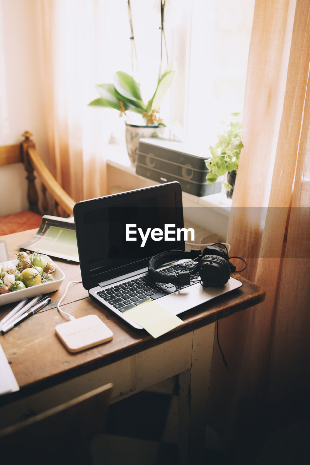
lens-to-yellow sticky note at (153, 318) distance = 1.20 m.
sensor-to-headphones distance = 1.37 m.
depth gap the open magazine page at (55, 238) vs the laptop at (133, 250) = 0.21 m.
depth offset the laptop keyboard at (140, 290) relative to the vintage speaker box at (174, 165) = -0.49 m.
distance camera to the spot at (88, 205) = 1.28 m.
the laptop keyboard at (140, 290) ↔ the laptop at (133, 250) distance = 0.11 m.
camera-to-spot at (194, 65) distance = 2.02 m.
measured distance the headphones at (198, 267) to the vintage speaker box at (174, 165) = 0.52 m.
